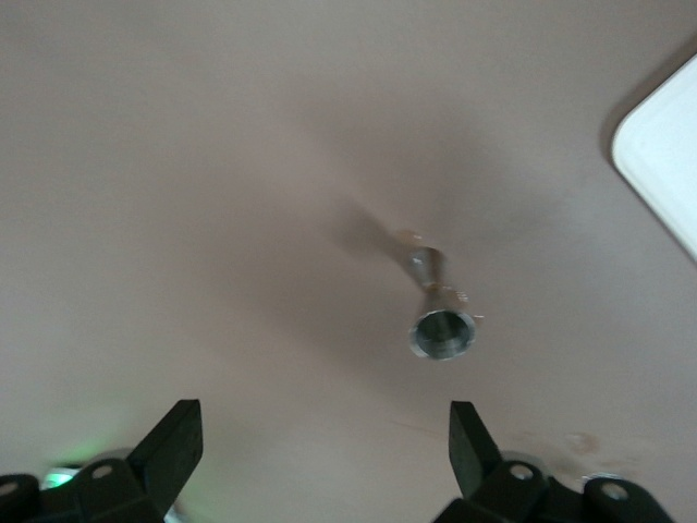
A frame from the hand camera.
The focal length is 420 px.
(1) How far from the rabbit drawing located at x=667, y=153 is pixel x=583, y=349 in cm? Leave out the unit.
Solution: 21.7
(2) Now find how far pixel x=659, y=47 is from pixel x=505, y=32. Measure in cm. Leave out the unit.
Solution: 12.1
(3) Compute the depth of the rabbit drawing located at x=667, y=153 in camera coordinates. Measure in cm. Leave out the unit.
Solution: 36.1
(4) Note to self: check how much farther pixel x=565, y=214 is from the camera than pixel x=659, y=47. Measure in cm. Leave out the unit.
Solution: 6.6
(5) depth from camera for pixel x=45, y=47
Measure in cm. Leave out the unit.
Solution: 33.3
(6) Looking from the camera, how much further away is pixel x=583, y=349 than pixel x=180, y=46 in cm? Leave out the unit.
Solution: 13.5
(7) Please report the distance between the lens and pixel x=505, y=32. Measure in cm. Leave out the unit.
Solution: 32.2
